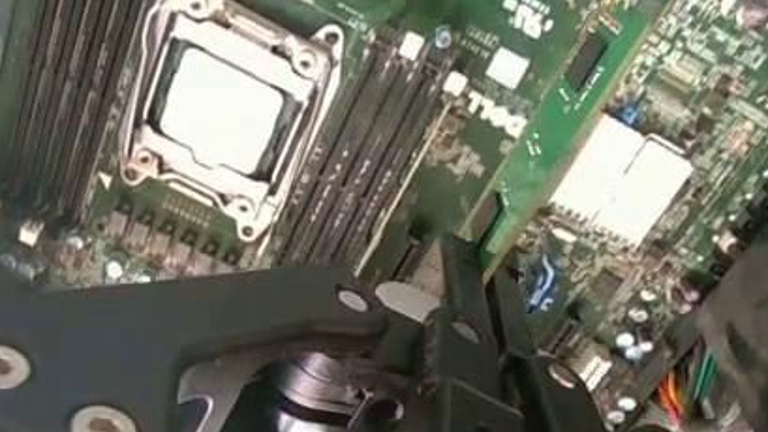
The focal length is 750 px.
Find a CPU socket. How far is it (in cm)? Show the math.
Pixel: (235, 92)
Edge pixels: (140, 57), (312, 141)
Apparent size = sqrt((312 - 140)^2 + (141 - 57)^2) = 191 px
True size: about 7.6 cm
Depth = focal length * true size / apparent size = 750 * 7.6 / 191 = 29.8 cm
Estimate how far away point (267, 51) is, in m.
0.292
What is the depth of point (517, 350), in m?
0.136
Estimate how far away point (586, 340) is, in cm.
35.2
